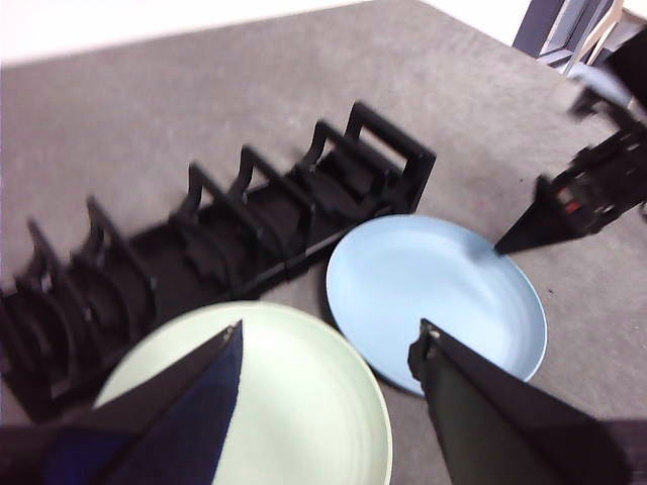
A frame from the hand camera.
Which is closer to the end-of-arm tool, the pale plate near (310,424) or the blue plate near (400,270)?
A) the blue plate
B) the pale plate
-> B
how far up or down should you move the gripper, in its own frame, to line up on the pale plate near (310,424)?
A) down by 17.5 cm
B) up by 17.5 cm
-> A
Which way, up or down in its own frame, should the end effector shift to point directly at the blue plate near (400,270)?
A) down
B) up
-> A
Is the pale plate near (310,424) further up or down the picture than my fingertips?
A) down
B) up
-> A
